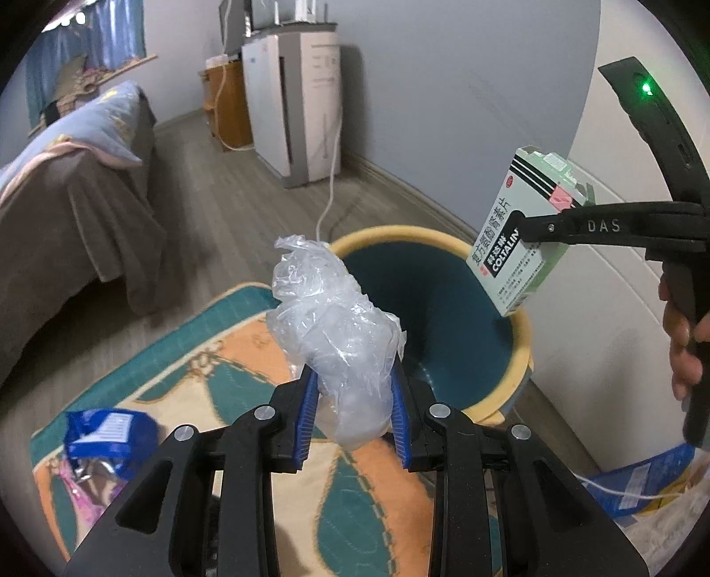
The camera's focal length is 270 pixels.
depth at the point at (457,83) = 0.471 m
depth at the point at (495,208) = 0.200 m
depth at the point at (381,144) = 0.817 m
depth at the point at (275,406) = 0.085 m
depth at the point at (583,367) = 0.351 m
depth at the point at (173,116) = 1.937 m
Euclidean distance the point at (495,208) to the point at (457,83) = 0.518 m
